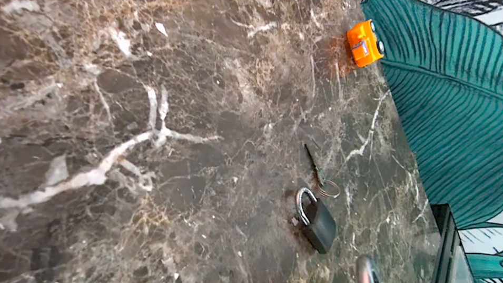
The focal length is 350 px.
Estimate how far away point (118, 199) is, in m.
0.171
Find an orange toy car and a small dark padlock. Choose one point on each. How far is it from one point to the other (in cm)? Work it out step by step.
Orange toy car: at (367, 47), depth ≈ 40.1 cm
Small dark padlock: at (318, 225), depth ≈ 27.7 cm
Gap in the image plane ≈ 19.1 cm
Depth gap = 40.1 − 27.7 = 12.4 cm
Total distance = √(gap in the image plane² + depth gap²) = √(19.1² + 12.4²) = 22.8 cm
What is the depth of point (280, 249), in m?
0.255
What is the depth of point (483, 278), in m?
0.646
